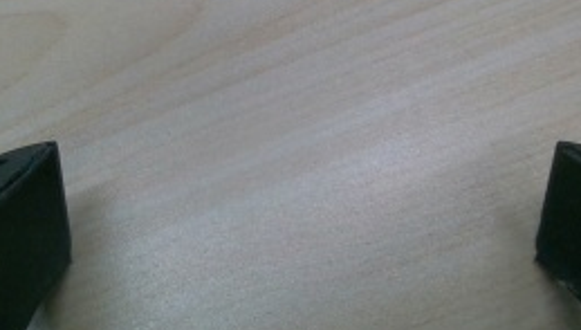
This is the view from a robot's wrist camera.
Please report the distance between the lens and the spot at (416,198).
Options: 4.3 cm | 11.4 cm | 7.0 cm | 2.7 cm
11.4 cm
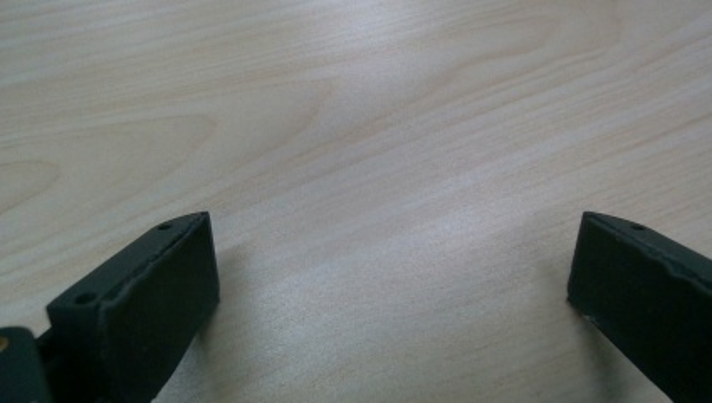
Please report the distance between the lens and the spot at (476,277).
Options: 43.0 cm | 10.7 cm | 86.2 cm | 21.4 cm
10.7 cm
